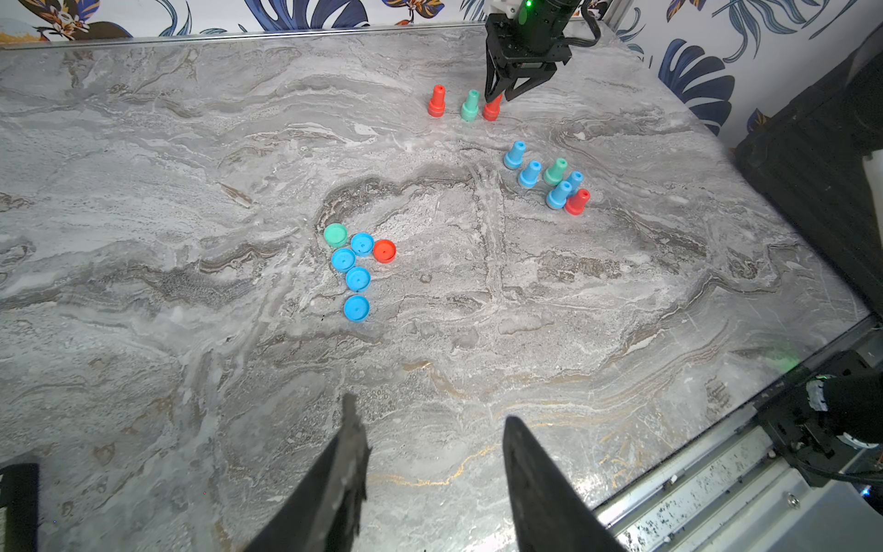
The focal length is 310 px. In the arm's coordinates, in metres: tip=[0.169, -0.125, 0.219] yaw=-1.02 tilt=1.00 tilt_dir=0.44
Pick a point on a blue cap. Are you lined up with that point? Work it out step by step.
Blue cap: pixel (357, 305)
Spot straight below the gripper: (393, 444)
Error right in the image: about -0.046 m
Error up in the image: about 0.118 m
Image right, in the arm's axes = (cos(yaw), sin(yaw)) = (cos(-1.02), sin(-1.02)) = (0.523, -0.852)
Image up, in the arm's axes = (-sin(yaw), cos(yaw)) = (0.852, 0.523)
Move = error right * image right + error up * image up = -0.046 * (0.523, -0.852) + 0.118 * (0.852, 0.523) = (0.076, 0.101) m
Goal = tip + move = (0.169, -0.125) + (0.076, 0.101) = (0.245, -0.024) m
Distance to move = sqrt(0.076^2 + 0.101^2) = 0.126 m
Lined up (within 0.02 m)? 0.126 >= 0.02, so no
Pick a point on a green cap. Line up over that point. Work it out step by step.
Green cap: pixel (335, 231)
Spot straight below the gripper: (393, 444)
Error right in the image: about -0.079 m
Error up in the image: about 0.201 m
Image right, in the arm's axes = (cos(yaw), sin(yaw)) = (cos(-1.02), sin(-1.02)) = (0.523, -0.852)
Image up, in the arm's axes = (-sin(yaw), cos(yaw)) = (0.852, 0.523)
Move = error right * image right + error up * image up = -0.079 * (0.523, -0.852) + 0.201 * (0.852, 0.523) = (0.130, 0.172) m
Goal = tip + move = (0.169, -0.125) + (0.130, 0.172) = (0.299, 0.047) m
Distance to move = sqrt(0.130^2 + 0.172^2) = 0.216 m
Lined up before the move (within 0.02 m)? 0.216 >= 0.02, so no
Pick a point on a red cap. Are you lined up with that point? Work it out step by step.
Red cap: pixel (575, 205)
Spot straight below the gripper: (393, 444)
Error right in the image: about 0.227 m
Error up in the image: about 0.264 m
Image right, in the arm's axes = (cos(yaw), sin(yaw)) = (cos(-1.02), sin(-1.02)) = (0.523, -0.852)
Image up, in the arm's axes = (-sin(yaw), cos(yaw)) = (0.852, 0.523)
Move = error right * image right + error up * image up = 0.227 * (0.523, -0.852) + 0.264 * (0.852, 0.523) = (0.344, -0.055) m
Goal = tip + move = (0.169, -0.125) + (0.344, -0.055) = (0.513, -0.180) m
Distance to move = sqrt(0.344^2 + (-0.055)^2) = 0.348 m
Lined up (within 0.02 m)? 0.348 >= 0.02, so no
